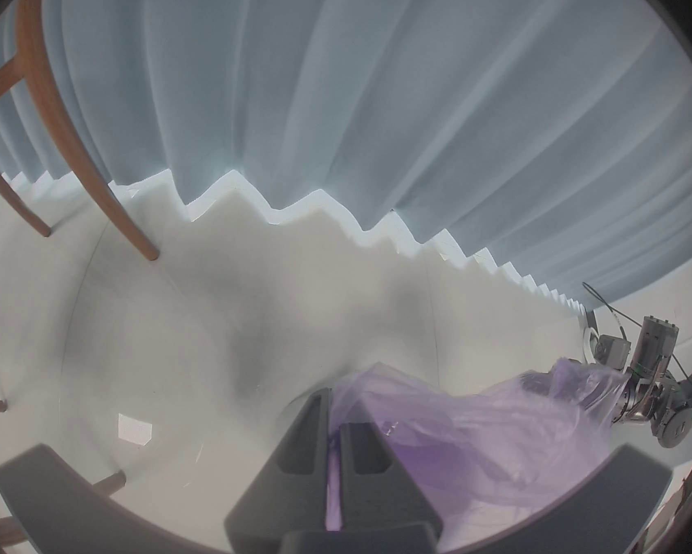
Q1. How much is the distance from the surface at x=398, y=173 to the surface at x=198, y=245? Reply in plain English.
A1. The estimated distance from the surface at x=198, y=245 to the surface at x=398, y=173 is 40.0 centimetres.

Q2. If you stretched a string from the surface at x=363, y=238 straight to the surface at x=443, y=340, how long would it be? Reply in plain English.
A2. The Euclidean distance from the surface at x=363, y=238 to the surface at x=443, y=340 measures 32.1 centimetres.

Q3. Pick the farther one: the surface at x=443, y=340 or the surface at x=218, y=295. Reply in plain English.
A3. In terms of distance to the camera, between the surface at x=443, y=340 and the surface at x=218, y=295 the larger belongs to the surface at x=443, y=340.

